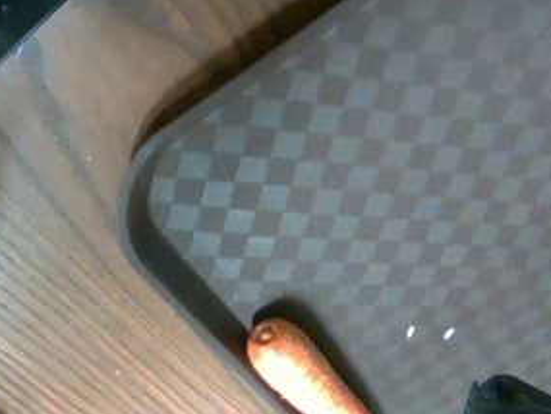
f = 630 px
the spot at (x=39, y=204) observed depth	240 mm.
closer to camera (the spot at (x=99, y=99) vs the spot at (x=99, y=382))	The spot at (x=99, y=99).
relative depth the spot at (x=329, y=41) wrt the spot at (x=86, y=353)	-45 mm.
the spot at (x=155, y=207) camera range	257 mm.
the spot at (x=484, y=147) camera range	294 mm.
